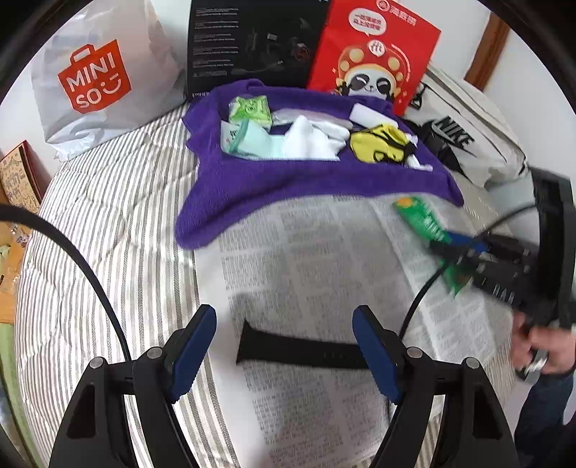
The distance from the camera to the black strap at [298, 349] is 14.5 cm.
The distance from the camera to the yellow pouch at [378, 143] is 24.2 cm.
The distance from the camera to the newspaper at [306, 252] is 18.6 cm.
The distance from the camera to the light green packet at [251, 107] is 23.7 cm.
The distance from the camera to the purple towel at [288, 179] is 19.5 cm.
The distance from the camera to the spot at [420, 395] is 4.9 cm.
